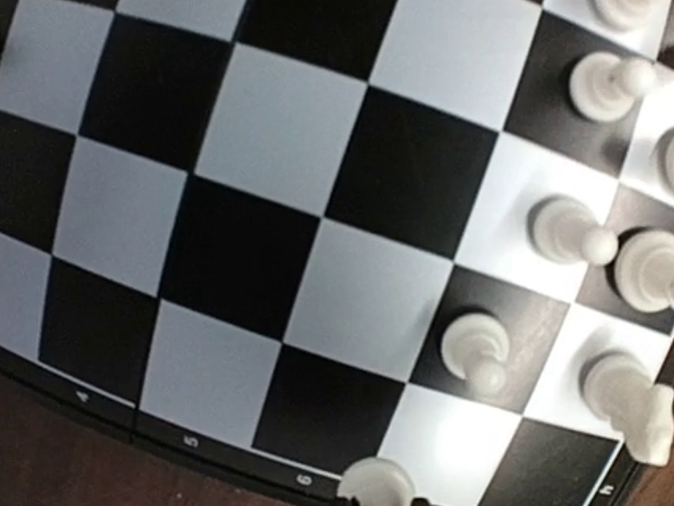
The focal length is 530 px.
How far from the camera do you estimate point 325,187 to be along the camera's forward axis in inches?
4.66

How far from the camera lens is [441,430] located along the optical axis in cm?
12.8

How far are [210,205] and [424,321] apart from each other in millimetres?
56

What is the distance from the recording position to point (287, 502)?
0.135 m

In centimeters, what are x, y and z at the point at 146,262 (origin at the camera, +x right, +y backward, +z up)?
(-4.6, -12.4, -0.2)

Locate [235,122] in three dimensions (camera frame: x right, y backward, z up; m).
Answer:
(-0.023, -0.117, 0.029)

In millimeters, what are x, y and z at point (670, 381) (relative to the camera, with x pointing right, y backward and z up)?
(89, -122, -35)

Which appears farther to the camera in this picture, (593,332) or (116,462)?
(116,462)

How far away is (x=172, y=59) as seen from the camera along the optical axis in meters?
0.115

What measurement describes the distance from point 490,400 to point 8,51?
15.4 centimetres

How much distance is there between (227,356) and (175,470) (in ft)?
0.182

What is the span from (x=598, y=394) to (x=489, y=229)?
0.050 m

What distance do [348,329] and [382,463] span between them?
0.034 metres

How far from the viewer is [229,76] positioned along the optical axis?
0.115 meters

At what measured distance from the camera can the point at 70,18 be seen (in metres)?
0.115

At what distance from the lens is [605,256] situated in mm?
94

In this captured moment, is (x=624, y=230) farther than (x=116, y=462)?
No

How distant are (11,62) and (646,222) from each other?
16.7cm

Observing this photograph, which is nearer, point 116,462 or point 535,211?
point 535,211

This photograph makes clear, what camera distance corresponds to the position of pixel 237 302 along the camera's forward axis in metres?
0.125

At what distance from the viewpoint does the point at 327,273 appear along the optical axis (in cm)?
12.2
